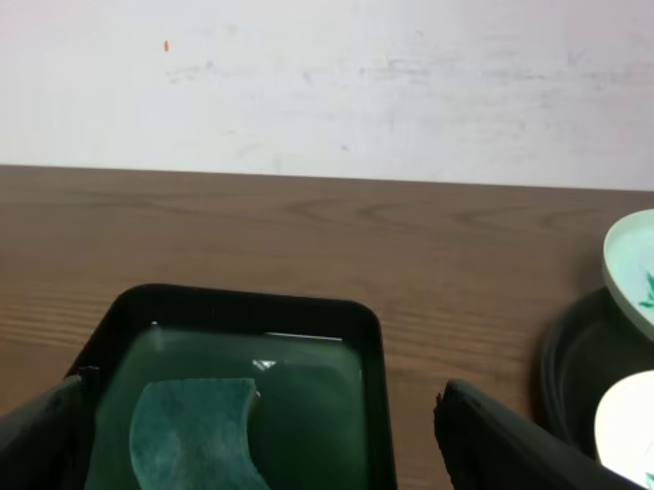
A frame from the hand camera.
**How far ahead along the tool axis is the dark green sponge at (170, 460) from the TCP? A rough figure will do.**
Close to 8 centimetres.

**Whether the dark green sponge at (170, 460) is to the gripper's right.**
No.

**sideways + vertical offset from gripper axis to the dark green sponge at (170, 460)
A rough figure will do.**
Move 5 centimetres left and 13 centimetres down.

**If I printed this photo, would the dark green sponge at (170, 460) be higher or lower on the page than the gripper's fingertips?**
In the photo, the dark green sponge at (170, 460) appears lower than the gripper's fingertips.

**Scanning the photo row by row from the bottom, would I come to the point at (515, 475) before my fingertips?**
Yes.

